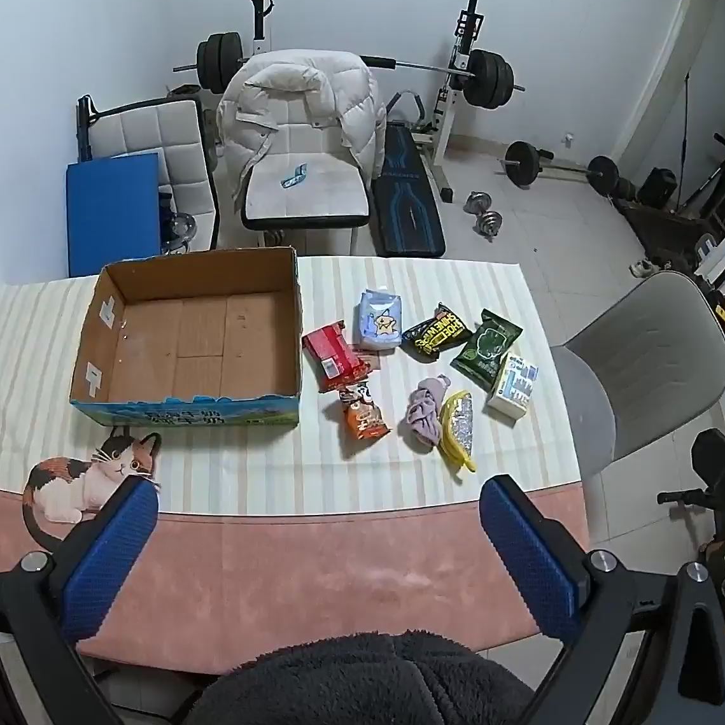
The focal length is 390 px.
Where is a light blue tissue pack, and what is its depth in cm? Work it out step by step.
Pixel: (380, 321)
Edges: (357, 319), (401, 319)
Size in the image = 401 - 357 = 44 px
Actual size ≈ 7.6 cm
Depth = focal length × actual size / size in the image = 390 × 7.6 / 44 = 67.4 cm
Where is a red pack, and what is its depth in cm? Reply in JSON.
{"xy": [333, 354], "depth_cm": 60.5}
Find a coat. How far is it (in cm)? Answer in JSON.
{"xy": [354, 116], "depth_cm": 119.3}
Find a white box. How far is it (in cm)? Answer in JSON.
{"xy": [513, 387], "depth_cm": 57.7}
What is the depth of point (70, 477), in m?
0.523
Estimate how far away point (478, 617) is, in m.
0.452
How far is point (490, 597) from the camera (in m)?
0.466
